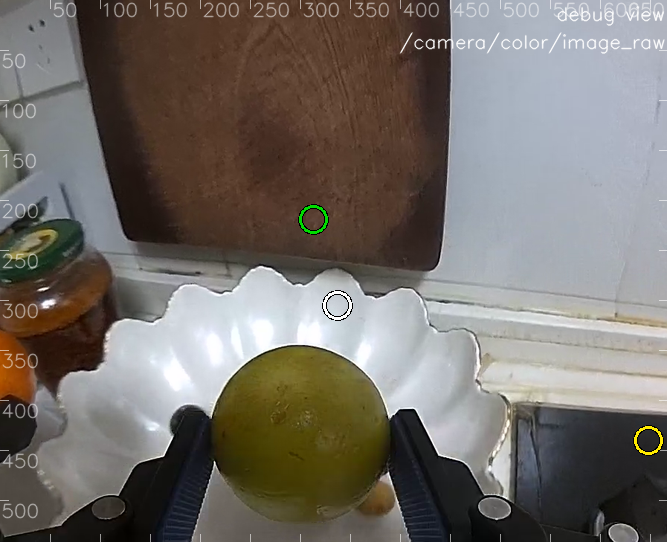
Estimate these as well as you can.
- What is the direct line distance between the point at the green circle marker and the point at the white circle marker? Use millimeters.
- ~79 millimeters
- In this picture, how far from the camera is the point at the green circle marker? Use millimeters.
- ~318 millimeters
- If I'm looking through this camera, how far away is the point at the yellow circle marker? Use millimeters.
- ~271 millimeters
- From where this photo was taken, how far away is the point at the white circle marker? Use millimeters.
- ~362 millimeters
